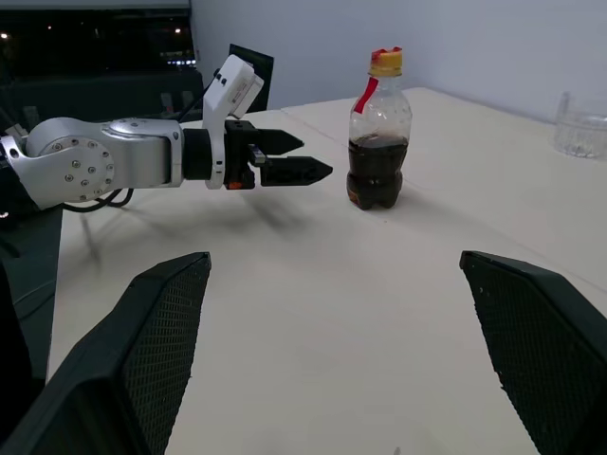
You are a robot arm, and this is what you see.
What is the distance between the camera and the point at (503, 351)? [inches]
3.3 inches
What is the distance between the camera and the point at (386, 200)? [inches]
16.7 inches
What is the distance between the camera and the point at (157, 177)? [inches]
13.8 inches
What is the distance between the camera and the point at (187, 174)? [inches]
14.3 inches
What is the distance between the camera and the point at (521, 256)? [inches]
14.0 inches
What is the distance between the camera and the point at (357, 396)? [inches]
9.3 inches
